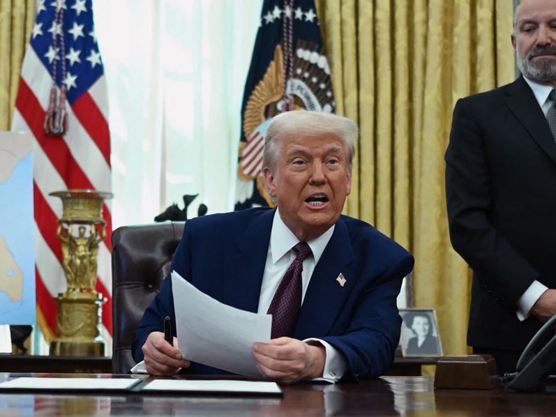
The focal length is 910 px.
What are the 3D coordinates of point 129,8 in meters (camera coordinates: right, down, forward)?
(-0.79, -1.06, 4.85)

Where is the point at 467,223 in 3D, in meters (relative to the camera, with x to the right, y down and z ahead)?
(0.57, 0.04, 2.72)

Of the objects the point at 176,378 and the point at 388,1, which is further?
the point at 388,1

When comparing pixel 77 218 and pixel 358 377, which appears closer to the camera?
pixel 358 377

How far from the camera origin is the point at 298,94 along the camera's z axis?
15.8 feet

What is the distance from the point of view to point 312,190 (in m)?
2.25

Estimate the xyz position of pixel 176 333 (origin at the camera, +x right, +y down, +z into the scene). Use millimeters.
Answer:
(-217, 269, 1960)

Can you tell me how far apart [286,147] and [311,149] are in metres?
0.07

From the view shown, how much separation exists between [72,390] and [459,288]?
3443mm

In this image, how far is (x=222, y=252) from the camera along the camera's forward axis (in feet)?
7.58

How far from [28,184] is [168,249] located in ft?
4.60

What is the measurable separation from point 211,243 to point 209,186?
254cm

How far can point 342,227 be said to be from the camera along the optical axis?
2348 millimetres

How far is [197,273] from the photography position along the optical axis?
231cm

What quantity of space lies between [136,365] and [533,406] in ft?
3.52

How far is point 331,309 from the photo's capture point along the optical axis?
217 cm

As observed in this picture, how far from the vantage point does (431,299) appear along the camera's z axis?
472 centimetres

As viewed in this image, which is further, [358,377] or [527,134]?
[527,134]

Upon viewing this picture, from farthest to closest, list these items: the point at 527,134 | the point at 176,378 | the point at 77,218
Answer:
the point at 77,218, the point at 527,134, the point at 176,378

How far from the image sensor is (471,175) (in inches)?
111

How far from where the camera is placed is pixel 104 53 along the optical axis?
4.85 m

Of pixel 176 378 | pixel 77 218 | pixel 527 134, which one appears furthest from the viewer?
pixel 77 218

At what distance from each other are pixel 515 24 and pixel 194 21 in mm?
2284
